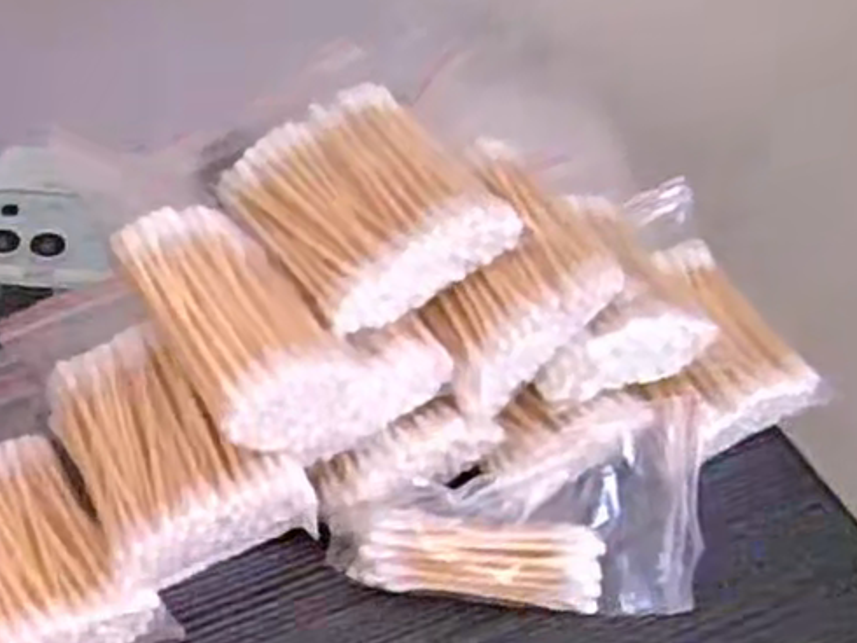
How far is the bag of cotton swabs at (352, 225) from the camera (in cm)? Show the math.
Opposite edges: (286, 123), (438, 295)
Real size ≈ 7.1 cm
Size in the image = √((438 - 286)² + (295 - 123)²) = 230 px
Focal length ≈ 1220 px
Distance from the camera = focal length × real size / size in the image = 1220 × 7.1 / 230 = 37.7 cm
